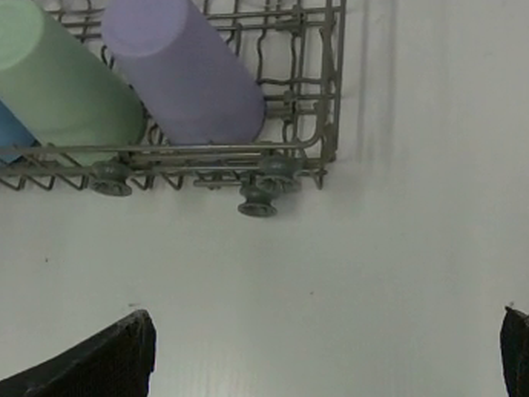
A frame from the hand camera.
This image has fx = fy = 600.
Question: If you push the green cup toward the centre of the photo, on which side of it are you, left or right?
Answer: left

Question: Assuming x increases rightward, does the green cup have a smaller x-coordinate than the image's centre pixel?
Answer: yes

